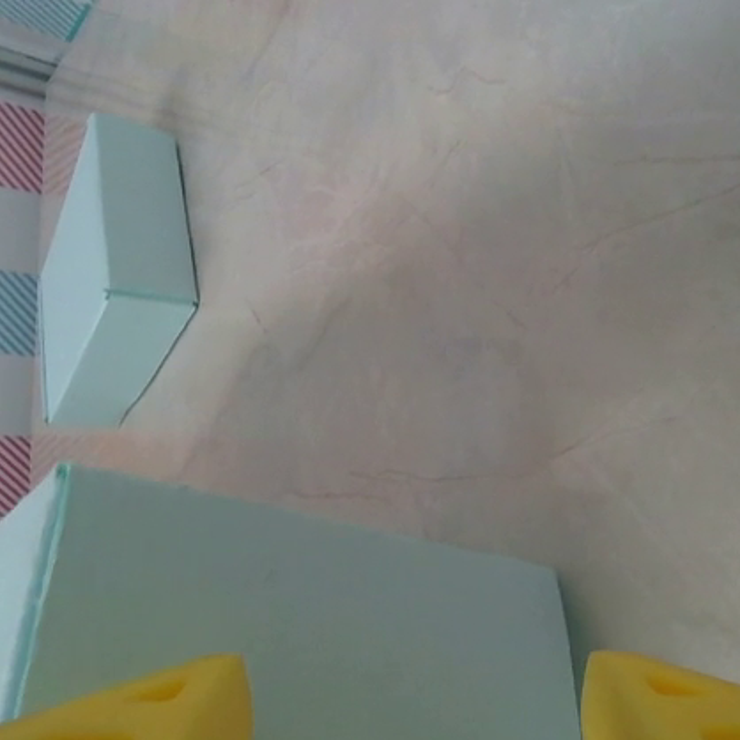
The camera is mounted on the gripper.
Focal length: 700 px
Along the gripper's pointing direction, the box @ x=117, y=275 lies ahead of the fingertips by 24cm.
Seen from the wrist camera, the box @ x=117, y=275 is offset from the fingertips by 13cm to the left.
